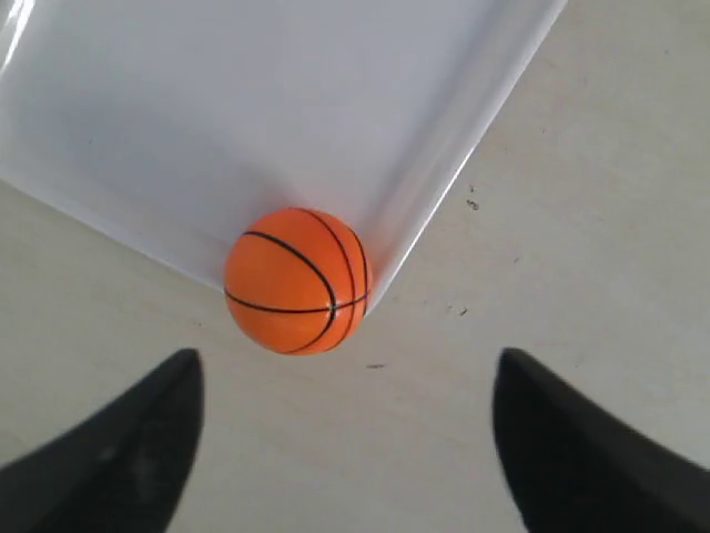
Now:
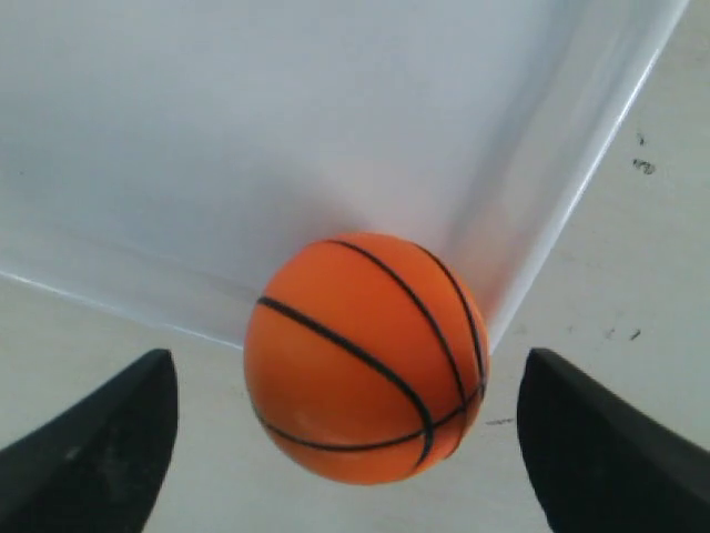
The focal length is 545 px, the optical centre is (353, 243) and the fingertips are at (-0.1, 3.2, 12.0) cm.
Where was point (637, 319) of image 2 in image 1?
[465, 302]
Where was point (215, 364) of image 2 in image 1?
[183, 298]
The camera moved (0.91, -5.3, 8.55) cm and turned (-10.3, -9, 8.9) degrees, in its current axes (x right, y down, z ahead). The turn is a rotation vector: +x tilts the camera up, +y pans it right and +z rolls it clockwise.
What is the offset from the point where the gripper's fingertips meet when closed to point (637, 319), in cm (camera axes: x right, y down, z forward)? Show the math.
Same point in image 1: (465, 302)
Lens distortion: small
With the camera's turn undone = (465, 302) rotated by (10.3, 9, -8.9) degrees = (558, 179)
Disparity in y = 179 - 319 = -140 px
Pixels from centre = 179 - 243 = -64 px
Depth = (focal length * move down - pixels from centre * move ahead) / disparity = (545 * (-5.3) - (-64) * 8.55) / (-140) = (-2888.5 - (-547.2)) / (-140) = -2341.3 / (-140) = 16.7 cm
Right of the camera = (x - centre x) * depth / focal length = (637 - 353) * 16.7 / 545 = 8.7 cm
Down from the camera = (y - centre y) * depth / focal length = (319 - 243) * 16.7 / 545 = 2.3 cm
Offset = (right, down, depth) - fingertips = (8.7, 2.3, 16.7) - (-0.1, 3.2, 12.0) = (8.8, -0.9, 4.7) cm
Between the fingers? no
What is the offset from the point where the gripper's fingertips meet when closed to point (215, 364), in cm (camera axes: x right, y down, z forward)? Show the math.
Same point in image 1: (183, 298)
Lens distortion: small
With the camera's turn undone = (183, 298) rotated by (10.3, 9, -8.9) degrees = (276, 218)
Disparity in y = 218 - 364 = -146 px
Pixels from centre = 218 - 243 = -25 px
Depth = (focal length * move down - pixels from centre * move ahead) / disparity = (545 * (-5.3) - (-25) * 8.55) / (-146) = (-2888.5 - (-213.75)) / (-146) = -2674.75 / (-146) = 18.3 cm
Right of the camera = (x - centre x) * depth / focal length = (215 - 353) * 18.3 / 545 = -4.6 cm
Down from the camera = (y - centre y) * depth / focal length = (364 - 243) * 18.3 / 545 = 4.1 cm
Offset = (right, down, depth) - fingertips = (-4.6, 4.1, 18.3) - (-0.1, 3.2, 12.0) = (-4.5, 0.9, 6.3) cm
Between the fingers? no
